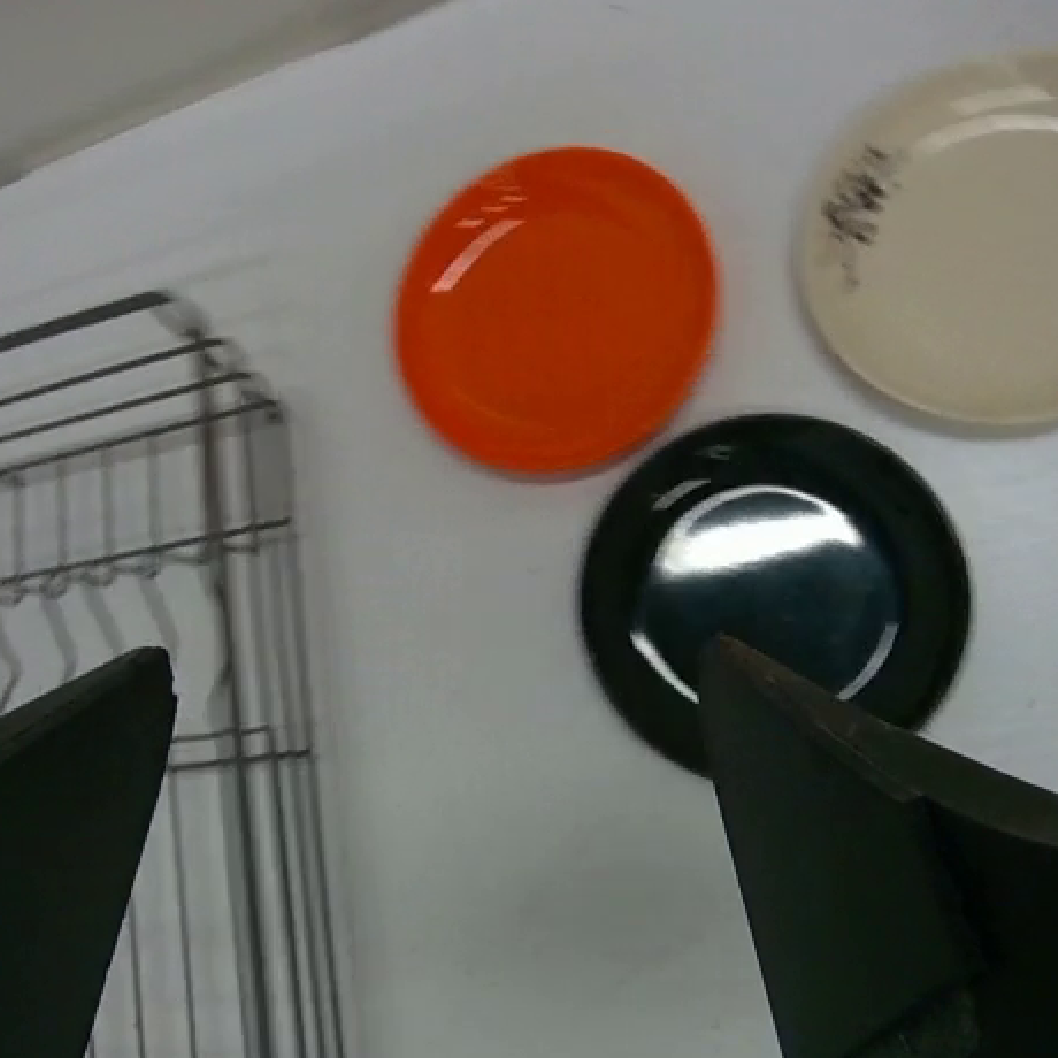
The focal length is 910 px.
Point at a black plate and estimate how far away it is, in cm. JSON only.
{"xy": [780, 532], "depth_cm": 38.0}
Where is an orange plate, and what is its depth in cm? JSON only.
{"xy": [557, 307], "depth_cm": 42.6}
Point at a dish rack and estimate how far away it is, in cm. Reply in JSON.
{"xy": [65, 491], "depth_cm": 51.0}
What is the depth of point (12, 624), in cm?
51.0
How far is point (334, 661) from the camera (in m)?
0.44
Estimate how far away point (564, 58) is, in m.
0.45
